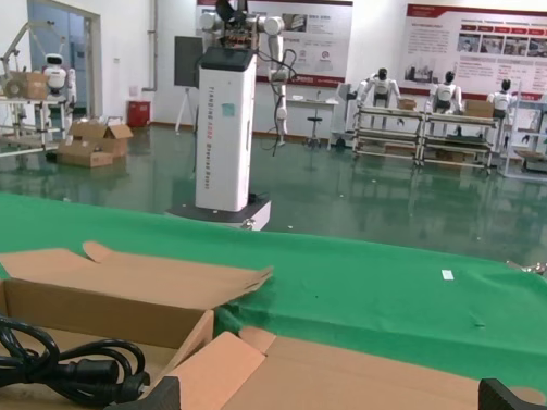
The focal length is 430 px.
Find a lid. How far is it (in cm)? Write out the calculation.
Pixel: (132, 276)
Opposite edges: (0, 254), (250, 291)
Span in the image = √((250 − 0)² + (291 − 254)²) = 253 px
Physical span ≈ 33.5 cm
Depth = focal length × physical span ÷ span in the image = 430 × 33.5 ÷ 253 = 56.9 cm
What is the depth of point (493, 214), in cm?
402.9
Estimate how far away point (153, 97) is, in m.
7.050
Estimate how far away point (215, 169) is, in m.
2.604
